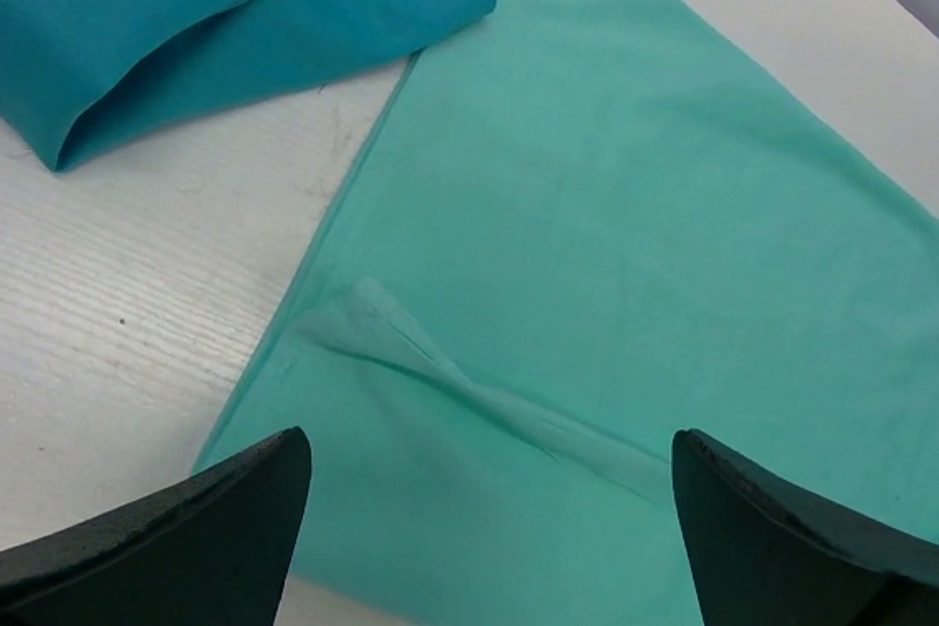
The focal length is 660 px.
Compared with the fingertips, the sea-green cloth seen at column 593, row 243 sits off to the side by 4 cm right.
